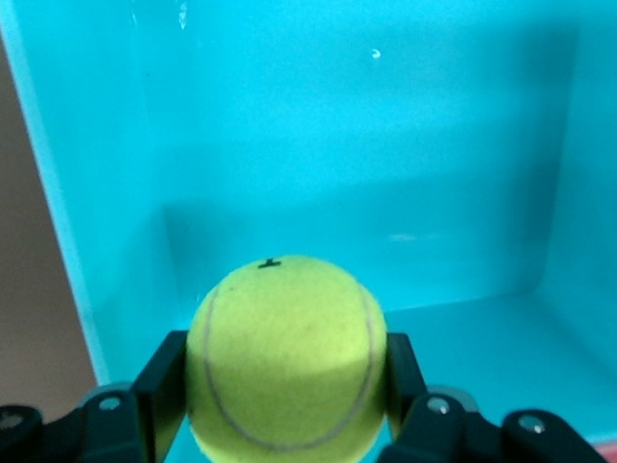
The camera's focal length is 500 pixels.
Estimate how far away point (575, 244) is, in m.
0.27
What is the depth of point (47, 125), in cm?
14.3
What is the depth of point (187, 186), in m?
0.25
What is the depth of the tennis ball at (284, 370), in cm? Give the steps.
Real size ≈ 5.4 cm
Endpoints: (186, 370), (384, 370)
Size in pixels = 384 − 186 = 198 px
Distance from the camera = focal length × real size / size in pixels = 500 × 5.4 / 198 = 13.6 cm
